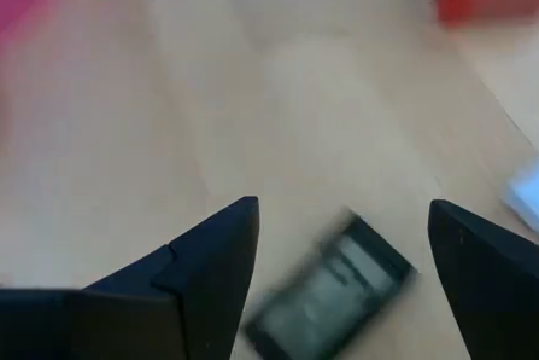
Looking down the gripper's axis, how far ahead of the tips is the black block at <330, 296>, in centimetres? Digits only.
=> 2.2
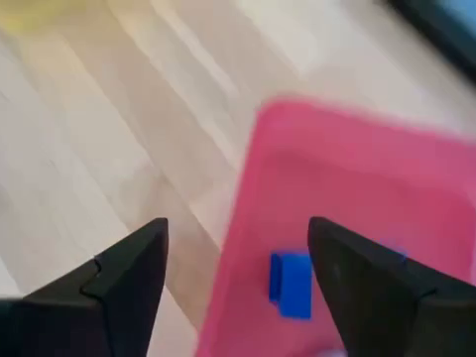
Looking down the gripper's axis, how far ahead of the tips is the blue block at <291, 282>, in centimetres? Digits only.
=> 4.8
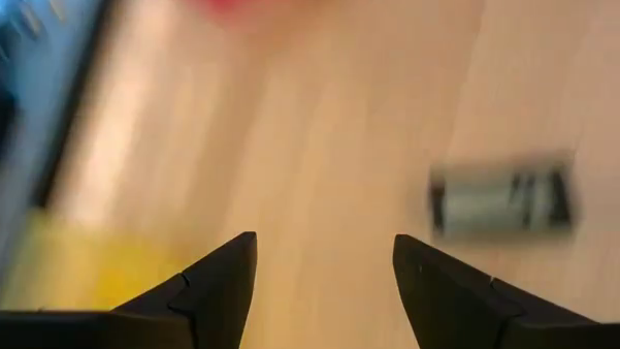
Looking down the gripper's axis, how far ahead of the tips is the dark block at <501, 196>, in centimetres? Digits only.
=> 6.2
